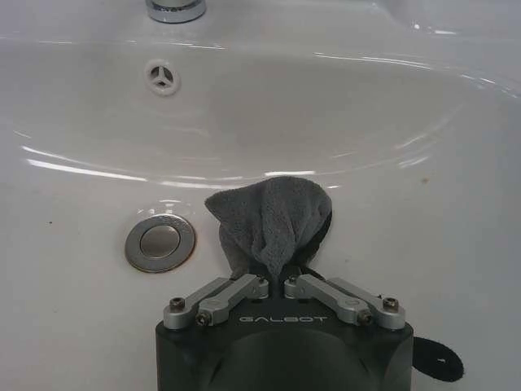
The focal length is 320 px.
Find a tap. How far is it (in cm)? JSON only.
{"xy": [174, 12], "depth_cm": 25.0}
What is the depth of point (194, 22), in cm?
25.1
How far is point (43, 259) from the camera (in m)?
0.259
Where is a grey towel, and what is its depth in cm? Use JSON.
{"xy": [270, 217], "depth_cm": 18.7}
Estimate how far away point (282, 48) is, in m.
0.236
